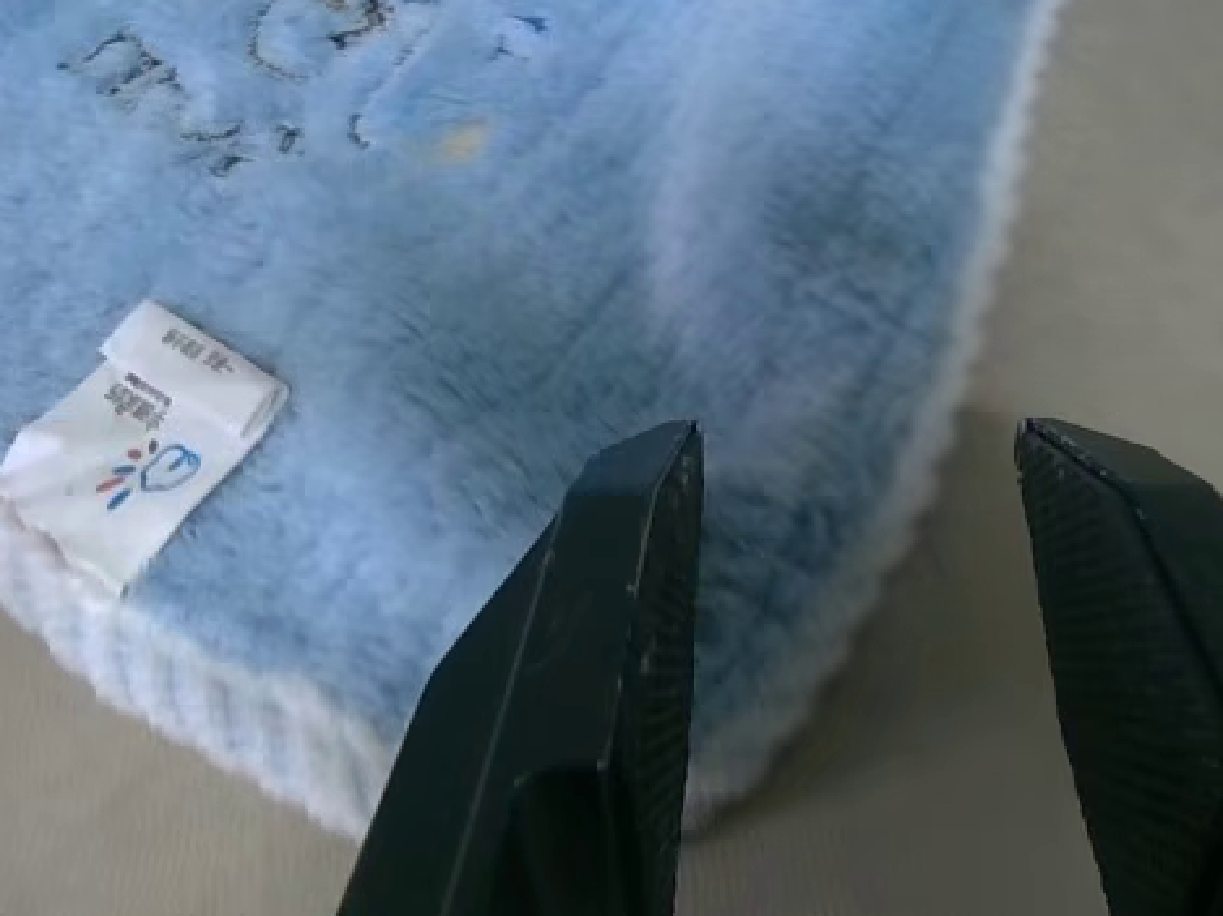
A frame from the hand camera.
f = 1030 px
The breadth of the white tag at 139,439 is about 2.6 cm.
